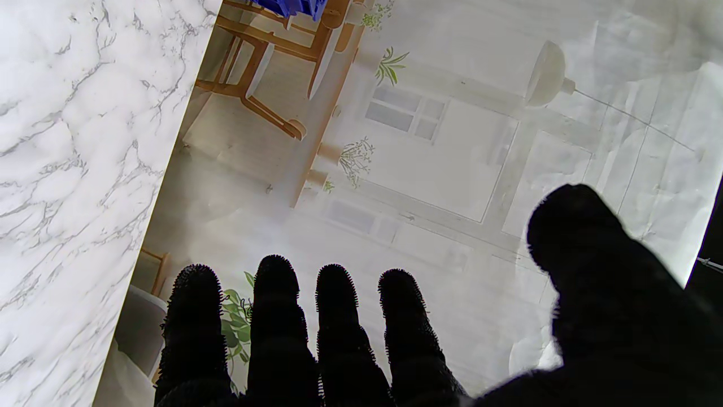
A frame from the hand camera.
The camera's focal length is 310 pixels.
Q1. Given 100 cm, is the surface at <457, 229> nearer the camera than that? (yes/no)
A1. yes

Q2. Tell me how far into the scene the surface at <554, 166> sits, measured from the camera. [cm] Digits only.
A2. 61.7

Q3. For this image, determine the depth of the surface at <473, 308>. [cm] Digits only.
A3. 61.0

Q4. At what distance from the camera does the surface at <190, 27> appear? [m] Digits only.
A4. 0.365

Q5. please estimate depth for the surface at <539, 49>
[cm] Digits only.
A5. 62.5

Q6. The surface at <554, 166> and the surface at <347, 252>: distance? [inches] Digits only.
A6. 17.8

